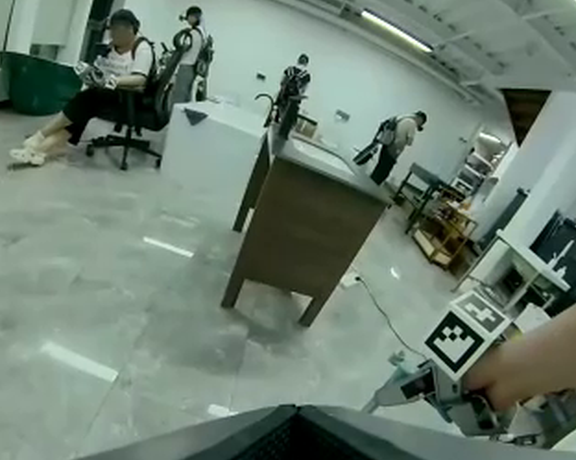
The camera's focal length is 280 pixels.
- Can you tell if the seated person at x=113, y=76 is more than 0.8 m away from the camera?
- yes
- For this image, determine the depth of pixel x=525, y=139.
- 2.89 m
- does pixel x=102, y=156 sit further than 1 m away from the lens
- yes
